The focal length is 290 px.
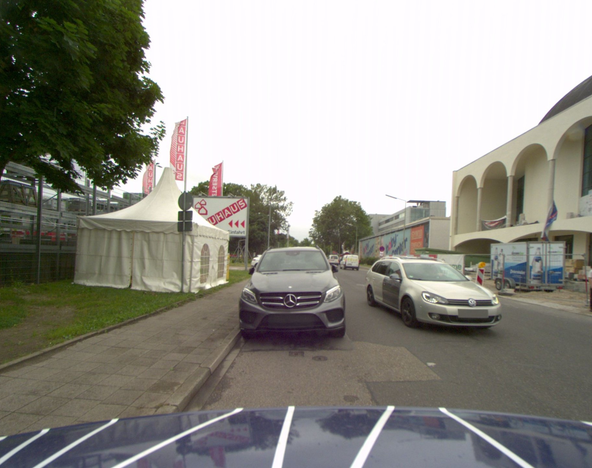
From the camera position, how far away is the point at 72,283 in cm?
959

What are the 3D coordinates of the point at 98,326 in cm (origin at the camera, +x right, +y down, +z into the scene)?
(-377, 176, 541)

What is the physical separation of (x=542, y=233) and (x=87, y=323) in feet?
89.8

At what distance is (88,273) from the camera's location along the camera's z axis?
31.4ft

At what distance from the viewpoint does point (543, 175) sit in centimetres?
2403

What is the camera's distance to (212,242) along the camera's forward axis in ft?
37.4

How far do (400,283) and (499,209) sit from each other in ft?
110

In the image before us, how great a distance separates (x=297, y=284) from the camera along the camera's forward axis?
5326mm

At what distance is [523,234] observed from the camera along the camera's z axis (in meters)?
23.3

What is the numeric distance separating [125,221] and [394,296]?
28.6ft

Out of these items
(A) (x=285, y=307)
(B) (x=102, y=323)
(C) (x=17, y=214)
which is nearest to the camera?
(A) (x=285, y=307)

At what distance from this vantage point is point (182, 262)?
933cm

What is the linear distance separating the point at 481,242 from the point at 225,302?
33421mm

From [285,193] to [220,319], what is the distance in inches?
2611

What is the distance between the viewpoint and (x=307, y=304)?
4.73m

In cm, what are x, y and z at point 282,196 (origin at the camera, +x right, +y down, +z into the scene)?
(-354, -874, 7150)

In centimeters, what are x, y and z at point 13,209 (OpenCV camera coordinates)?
(-873, -72, 903)

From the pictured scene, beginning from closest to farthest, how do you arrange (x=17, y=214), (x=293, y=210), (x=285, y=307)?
1. (x=285, y=307)
2. (x=17, y=214)
3. (x=293, y=210)

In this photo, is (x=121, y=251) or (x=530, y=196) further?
(x=530, y=196)

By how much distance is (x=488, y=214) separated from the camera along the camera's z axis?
33.7 metres

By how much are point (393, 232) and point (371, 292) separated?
50.7 m

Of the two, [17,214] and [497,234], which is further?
[497,234]

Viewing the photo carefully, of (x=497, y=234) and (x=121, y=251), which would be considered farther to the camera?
(x=497, y=234)
